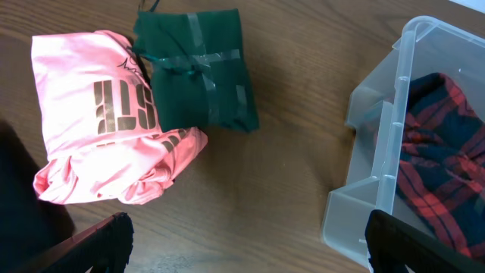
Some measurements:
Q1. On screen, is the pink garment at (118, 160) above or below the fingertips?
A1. Above.

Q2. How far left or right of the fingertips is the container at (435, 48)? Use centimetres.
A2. 22.0cm to the right.

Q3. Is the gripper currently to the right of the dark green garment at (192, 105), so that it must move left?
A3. Yes.

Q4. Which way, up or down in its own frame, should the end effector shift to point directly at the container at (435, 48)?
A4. Up.

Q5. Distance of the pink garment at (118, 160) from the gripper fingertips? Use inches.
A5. 8.5in.

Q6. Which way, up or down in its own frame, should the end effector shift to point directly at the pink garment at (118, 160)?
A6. Down.

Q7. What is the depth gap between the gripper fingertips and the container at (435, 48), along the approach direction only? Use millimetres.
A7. 227mm.

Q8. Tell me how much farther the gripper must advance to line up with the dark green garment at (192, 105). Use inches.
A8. 7.8in.

